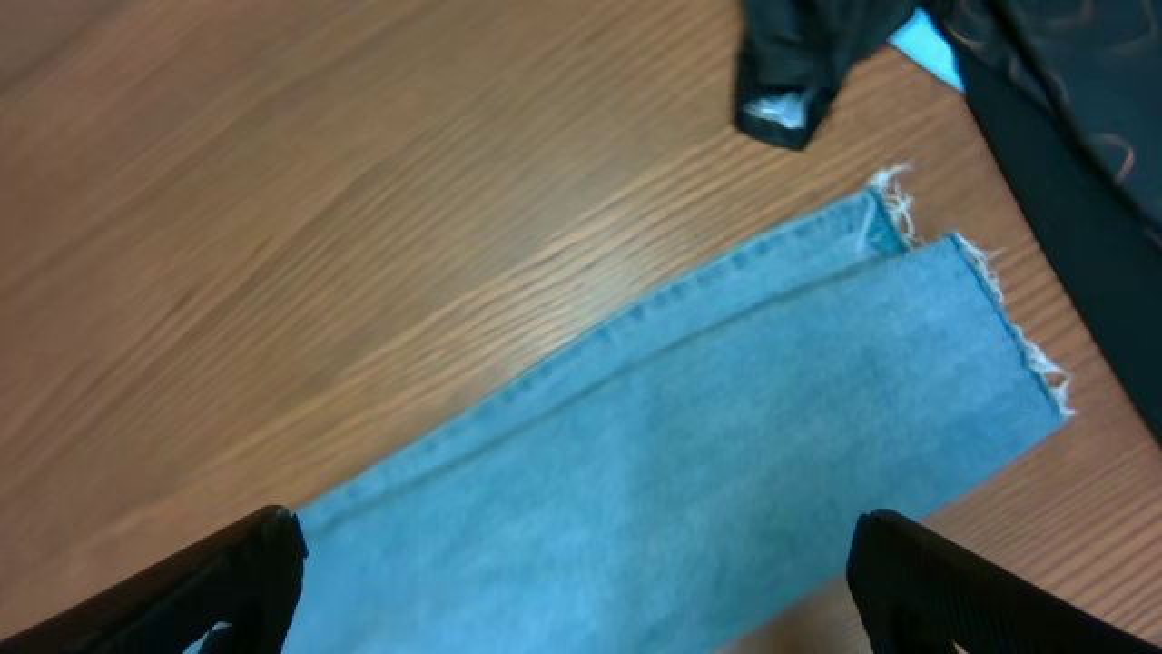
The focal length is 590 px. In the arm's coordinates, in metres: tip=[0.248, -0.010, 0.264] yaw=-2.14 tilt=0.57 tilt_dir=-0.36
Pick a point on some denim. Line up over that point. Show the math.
Denim: pixel (620, 515)
Spot straight below the gripper: (636, 436)
Error right in the image ≈ -0.011 m
Error up in the image ≈ -0.048 m
Image right, in the arm's axes = (cos(yaw), sin(yaw)) = (cos(-2.14), sin(-2.14)) = (-0.539, -0.842)
Image up, in the arm's axes = (-sin(yaw), cos(yaw)) = (0.842, -0.539)
Move = error right × image right + error up × image up = -0.011 × (-0.539, -0.842) + (-0.048) × (0.842, -0.539) = (-0.034, 0.035) m
Goal = tip + move = (0.248, -0.010) + (-0.034, 0.035) = (0.214, 0.025) m
Length of the move = √((-0.034)² + 0.035²) = 0.049 m
Already lined up (within 0.02 m)? 0.049 ≥ 0.02, so no
